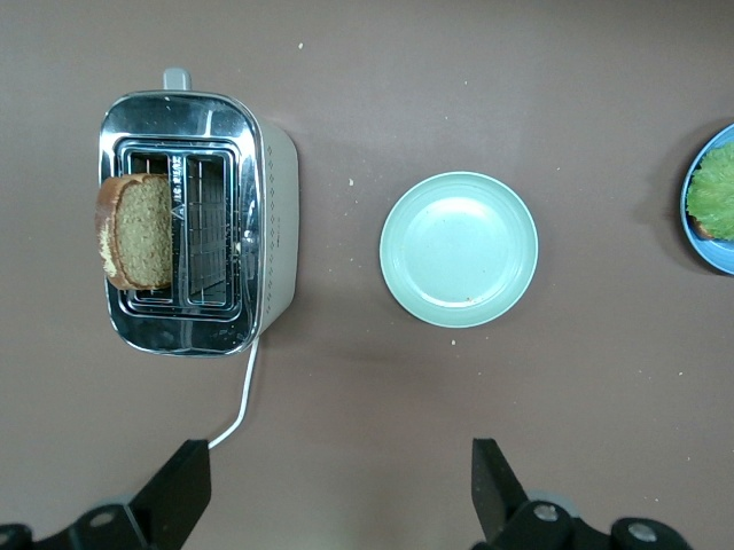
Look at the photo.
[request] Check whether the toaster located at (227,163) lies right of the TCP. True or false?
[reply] false
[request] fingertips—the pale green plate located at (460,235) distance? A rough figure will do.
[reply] ~0.44 m
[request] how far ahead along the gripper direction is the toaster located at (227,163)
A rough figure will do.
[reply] ~0.24 m
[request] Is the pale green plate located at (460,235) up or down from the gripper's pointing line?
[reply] up
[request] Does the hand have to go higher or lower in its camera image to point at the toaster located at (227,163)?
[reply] up
